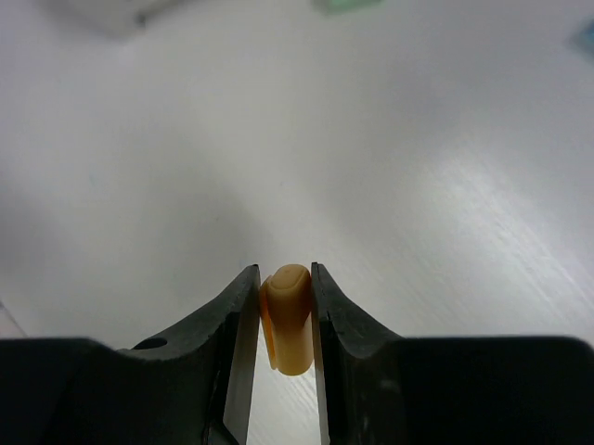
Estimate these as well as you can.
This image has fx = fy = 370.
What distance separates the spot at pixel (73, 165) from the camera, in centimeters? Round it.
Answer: I'd estimate 26 cm.
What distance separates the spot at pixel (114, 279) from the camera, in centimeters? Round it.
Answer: I'd estimate 26 cm.
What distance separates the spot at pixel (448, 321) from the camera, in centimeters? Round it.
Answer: I'd estimate 24 cm.
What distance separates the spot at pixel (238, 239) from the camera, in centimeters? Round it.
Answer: I'd estimate 25 cm.
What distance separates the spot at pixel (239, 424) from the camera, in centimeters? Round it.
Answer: I'd estimate 10 cm.
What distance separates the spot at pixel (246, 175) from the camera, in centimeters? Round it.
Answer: I'd estimate 24 cm.
